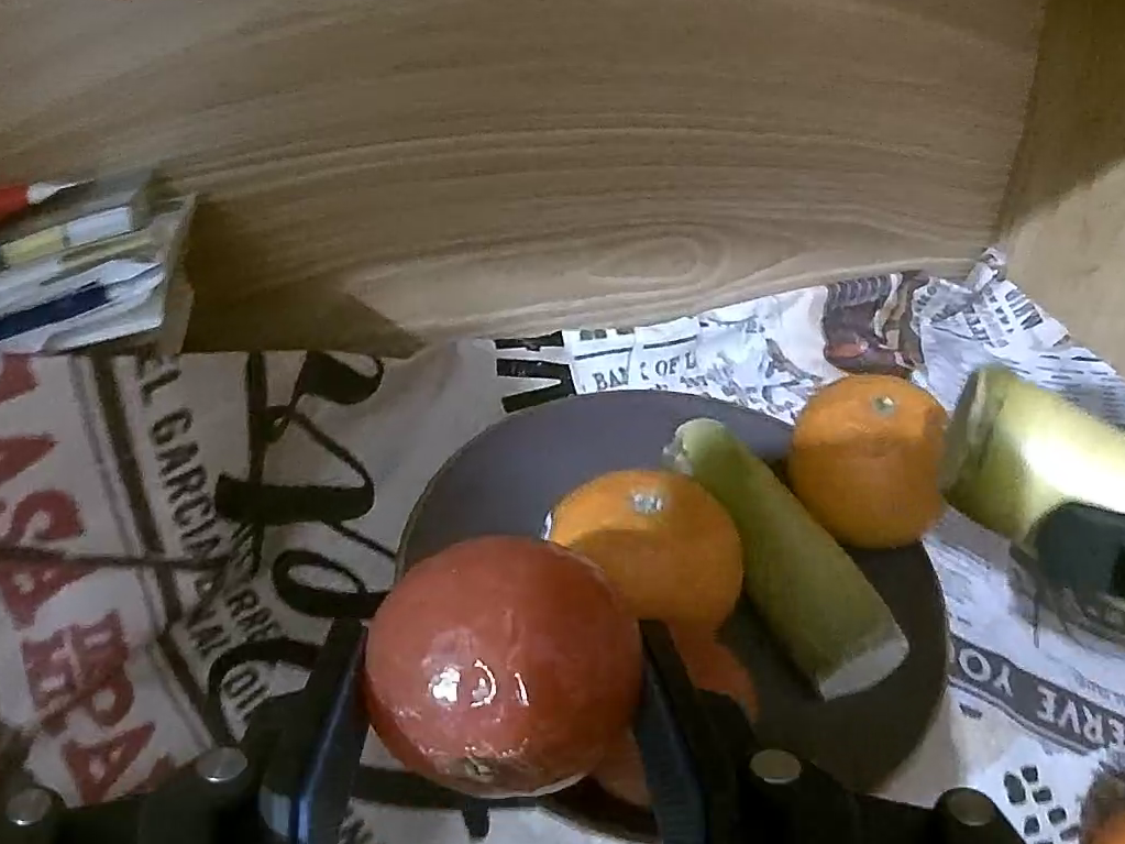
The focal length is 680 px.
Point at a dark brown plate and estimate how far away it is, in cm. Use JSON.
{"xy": [509, 477], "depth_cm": 25.5}
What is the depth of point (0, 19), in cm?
15.1
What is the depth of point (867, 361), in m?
0.35
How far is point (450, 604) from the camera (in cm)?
9.9
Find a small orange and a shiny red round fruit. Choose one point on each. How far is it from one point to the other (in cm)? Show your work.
Small orange: pixel (863, 452), depth ≈ 20.2 cm
Shiny red round fruit: pixel (503, 656), depth ≈ 9.4 cm
Offset across the image ≈ 12.4 cm
Depth offset = 20.2 - 9.4 = 10.8 cm
Total distance = √(offset across the image² + depth offset²) = √(12.4² + 10.8²) = 16.4 cm
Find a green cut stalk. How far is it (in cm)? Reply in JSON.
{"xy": [808, 591], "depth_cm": 18.8}
